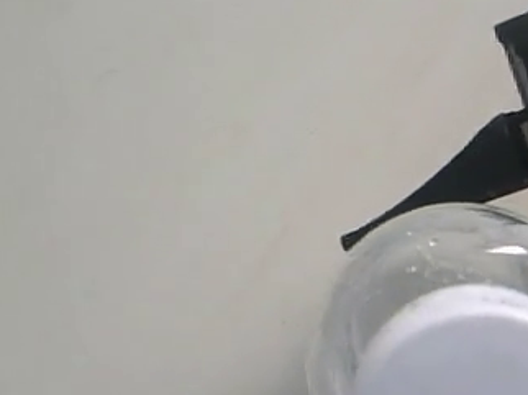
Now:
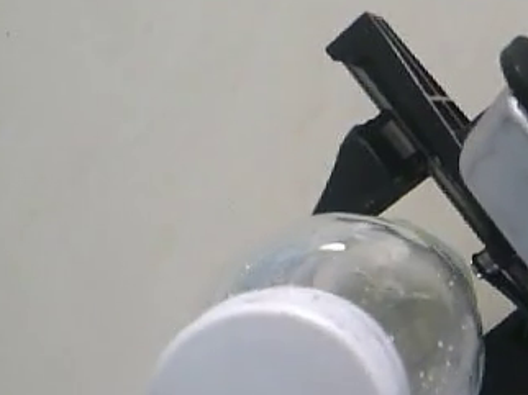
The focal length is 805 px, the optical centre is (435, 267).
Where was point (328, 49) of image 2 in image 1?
[497, 27]
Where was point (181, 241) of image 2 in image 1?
[251, 161]
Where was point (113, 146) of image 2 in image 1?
[211, 45]
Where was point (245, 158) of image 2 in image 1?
[339, 100]
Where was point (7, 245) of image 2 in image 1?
[74, 107]
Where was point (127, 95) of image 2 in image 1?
out of view
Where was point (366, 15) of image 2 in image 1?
out of view
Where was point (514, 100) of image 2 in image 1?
out of view
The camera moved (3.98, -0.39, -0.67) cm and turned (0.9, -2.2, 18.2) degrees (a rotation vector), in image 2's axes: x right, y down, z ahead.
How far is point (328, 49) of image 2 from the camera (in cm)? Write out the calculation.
Match in image 1: (497, 27)
Lens distortion: small
With the camera's turn undone = (497, 27) rotated by (-0.9, 2.2, -18.2) degrees = (451, 28)
Shift in x = 451 - 328 = 123 px
Pixels from centre = 451 - 435 = 16 px
Depth = (focal length · move right - pixels from centre · move ahead) / shift = (805 · 3.98 - 16 · (-0.67)) / 123 = (3203.9 - (-10.72)) / 123 = 3214.62 / 123 = 26.1 cm
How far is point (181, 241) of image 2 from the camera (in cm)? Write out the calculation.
Match in image 1: (251, 161)
Lens distortion: small
With the camera's turn undone = (251, 161) rotated by (-0.9, 2.2, -18.2) degrees = (261, 232)
Shift in x = 261 - 181 = 80 px
Pixels from centre = 261 - 435 = -174 px
Depth = (focal length · move right - pixels from centre · move ahead) / shift = (805 · 3.98 - (-174) · (-0.67)) / 80 = (3203.9 - 116.58) / 80 = 3087.32 / 80 = 38.6 cm
